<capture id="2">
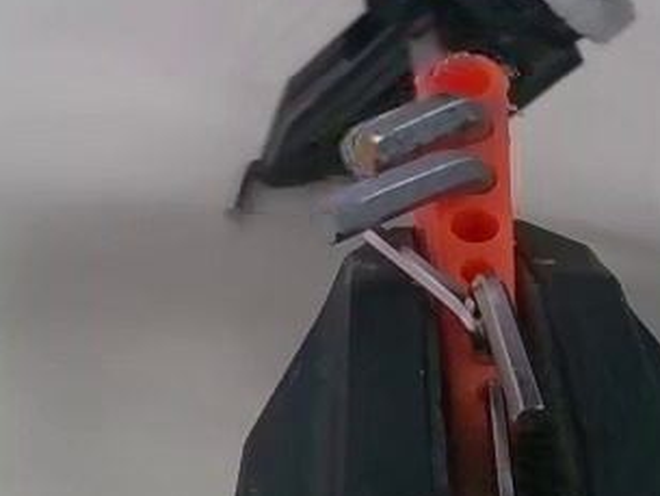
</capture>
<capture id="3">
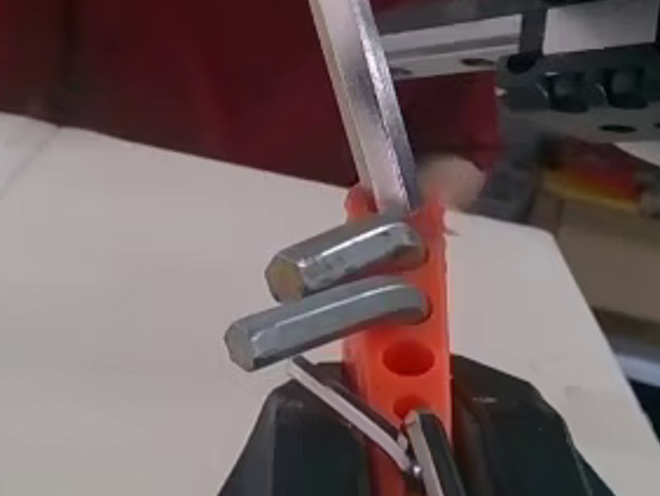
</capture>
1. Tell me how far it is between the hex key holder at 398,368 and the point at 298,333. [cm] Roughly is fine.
1 cm
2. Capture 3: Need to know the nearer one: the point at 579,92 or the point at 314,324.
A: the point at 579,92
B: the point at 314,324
B: the point at 314,324
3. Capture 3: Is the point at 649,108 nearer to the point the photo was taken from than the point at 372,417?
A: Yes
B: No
B: No
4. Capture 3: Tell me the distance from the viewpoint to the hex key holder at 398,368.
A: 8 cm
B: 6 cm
A: 8 cm
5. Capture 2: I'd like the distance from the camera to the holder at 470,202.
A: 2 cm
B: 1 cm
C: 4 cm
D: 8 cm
D: 8 cm
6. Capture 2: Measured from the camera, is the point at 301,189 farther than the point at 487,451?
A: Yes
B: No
A: Yes
